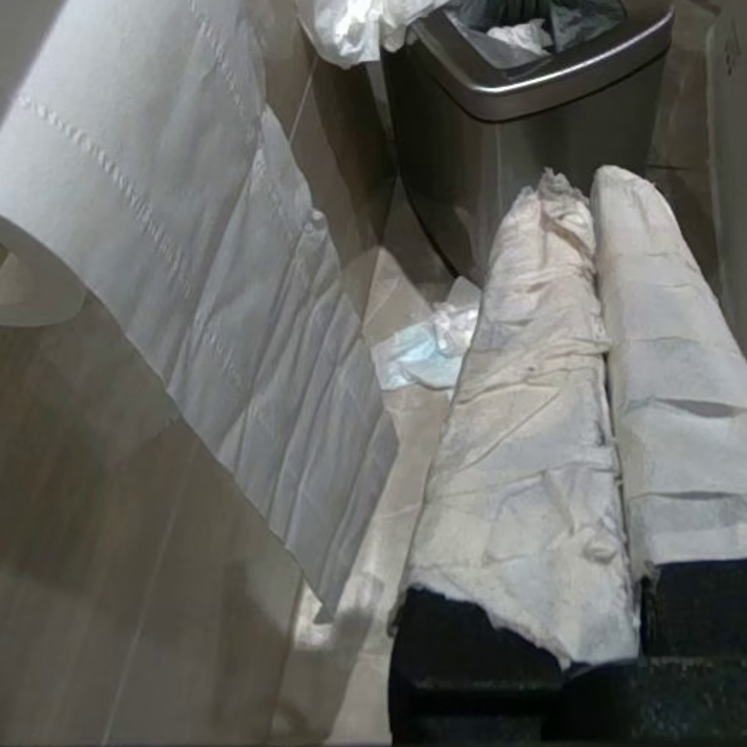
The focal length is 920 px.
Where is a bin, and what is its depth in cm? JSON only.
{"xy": [504, 111], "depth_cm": 61.9}
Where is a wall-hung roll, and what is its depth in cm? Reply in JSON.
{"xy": [43, 97], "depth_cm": 16.7}
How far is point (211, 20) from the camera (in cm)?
21.7
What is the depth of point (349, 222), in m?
0.75
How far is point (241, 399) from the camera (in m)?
0.27
